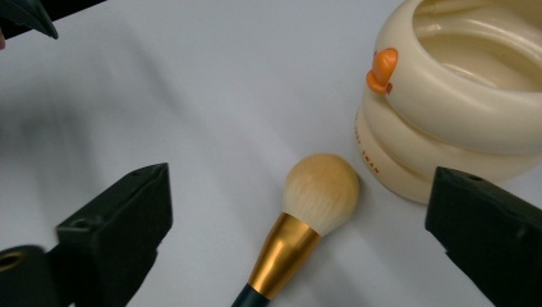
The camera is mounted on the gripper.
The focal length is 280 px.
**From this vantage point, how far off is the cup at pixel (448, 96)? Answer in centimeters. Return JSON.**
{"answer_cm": 11.3}

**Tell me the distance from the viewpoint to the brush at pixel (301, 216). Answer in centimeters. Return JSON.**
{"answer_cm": 16.4}

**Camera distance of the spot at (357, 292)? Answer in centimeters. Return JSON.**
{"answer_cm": 16.4}

